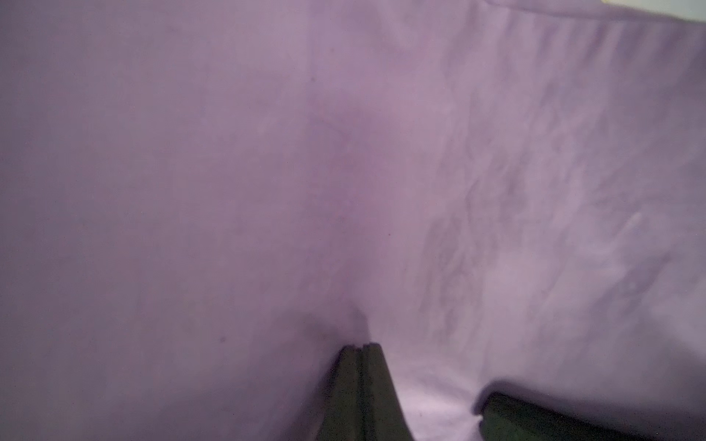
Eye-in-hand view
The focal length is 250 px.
Point 367,74 has a depth from the camera of 0.09m.
The distance separating point 589,194 and point 323,132 is roughly 0.12m.
The camera sees point 589,142 at a depth of 0.11m.
From the camera's viewpoint, the closer of point 614,266 and point 303,100 is point 303,100.
The scene depth at point 323,132 is 0.10m.
Seen from the camera, point 589,194 lies at a depth of 0.11m.
